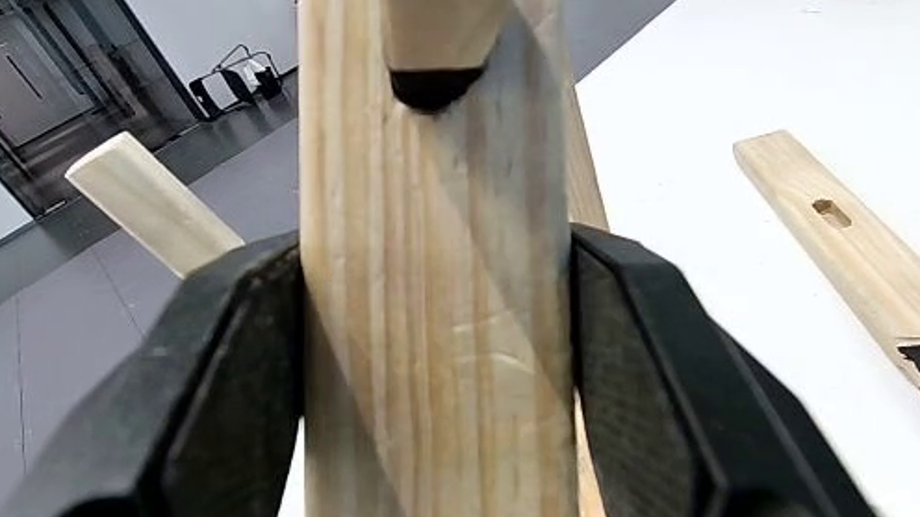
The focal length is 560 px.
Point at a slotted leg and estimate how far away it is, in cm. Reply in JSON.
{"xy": [861, 252], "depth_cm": 31.6}
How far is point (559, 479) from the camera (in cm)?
8.4
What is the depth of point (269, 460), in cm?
7.5
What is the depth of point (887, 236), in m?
0.319
